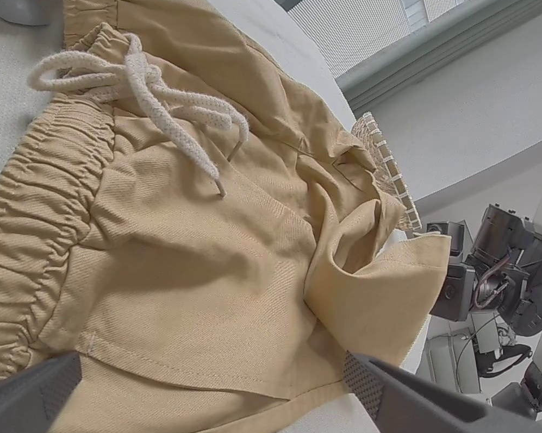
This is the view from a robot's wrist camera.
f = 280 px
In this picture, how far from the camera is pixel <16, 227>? ~6 centimetres.
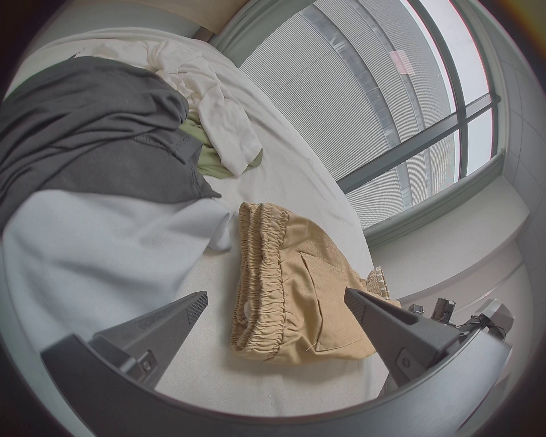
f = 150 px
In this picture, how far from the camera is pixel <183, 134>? ~13 centimetres.
